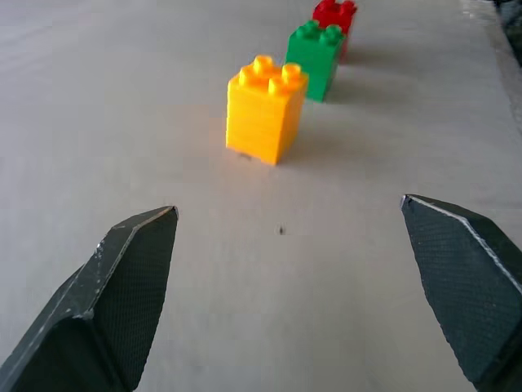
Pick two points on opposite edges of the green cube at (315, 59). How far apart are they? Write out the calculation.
Actual size ≈ 3.3 cm
Edge pixels: (287, 51), (336, 66)
Size in pixels = √((336 − 287)² + (66 − 51)²) = 51 px
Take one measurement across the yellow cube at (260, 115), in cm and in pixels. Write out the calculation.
Actual size ≈ 4.9 cm
Edge pixels: (252, 155), (273, 61)
Size in pixels = √((273 − 252)² + (155 − 61)²) = 96 px
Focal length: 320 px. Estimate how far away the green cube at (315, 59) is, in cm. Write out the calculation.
Distance from the camera = focal length × actual size ÷ size in pixels = 320 × 3.3 ÷ 51 = 20.7 cm
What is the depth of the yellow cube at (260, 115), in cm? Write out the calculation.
Distance from the camera = focal length × actual size ÷ size in pixels = 320 × 4.9 ÷ 96 = 16.3 cm
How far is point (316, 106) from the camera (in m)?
0.21
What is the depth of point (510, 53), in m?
0.32
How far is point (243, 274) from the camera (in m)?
0.12
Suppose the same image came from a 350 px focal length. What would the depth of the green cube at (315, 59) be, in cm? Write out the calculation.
Distance from the camera = focal length × actual size ÷ size in pixels = 350 × 3.3 ÷ 51 = 22.6 cm
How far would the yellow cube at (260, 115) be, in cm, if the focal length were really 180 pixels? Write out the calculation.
Distance from the camera = focal length × actual size ÷ size in pixels = 180 × 4.9 ÷ 96 = 9.2 cm
